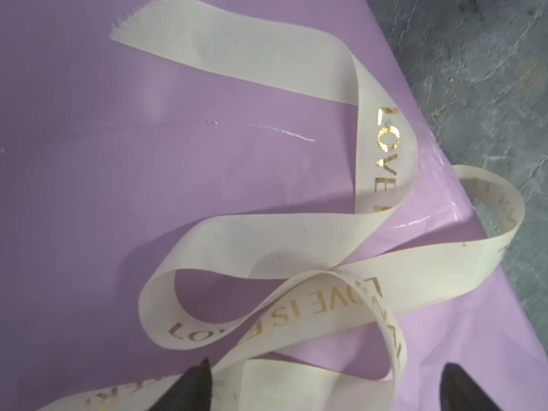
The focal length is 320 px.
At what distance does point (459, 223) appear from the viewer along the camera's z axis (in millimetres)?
137

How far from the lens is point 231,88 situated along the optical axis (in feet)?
0.468

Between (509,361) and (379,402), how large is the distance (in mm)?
71

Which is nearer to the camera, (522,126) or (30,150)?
(30,150)

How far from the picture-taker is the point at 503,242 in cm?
12.7

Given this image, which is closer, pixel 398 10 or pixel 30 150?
pixel 30 150

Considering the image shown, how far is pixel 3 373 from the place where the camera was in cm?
13.8

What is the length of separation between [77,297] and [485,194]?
0.192 m

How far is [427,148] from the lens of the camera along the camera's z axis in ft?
0.442

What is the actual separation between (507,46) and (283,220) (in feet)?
0.524

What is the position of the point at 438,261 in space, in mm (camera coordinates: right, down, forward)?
(73, 23, 131)

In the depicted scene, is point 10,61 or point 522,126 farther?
point 522,126

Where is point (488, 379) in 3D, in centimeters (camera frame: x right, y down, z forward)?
(10.3, 7.8, 14.0)

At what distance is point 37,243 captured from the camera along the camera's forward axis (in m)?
0.139

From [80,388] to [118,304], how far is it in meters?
0.033

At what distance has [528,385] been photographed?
0.465 feet

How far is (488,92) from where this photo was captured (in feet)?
0.540
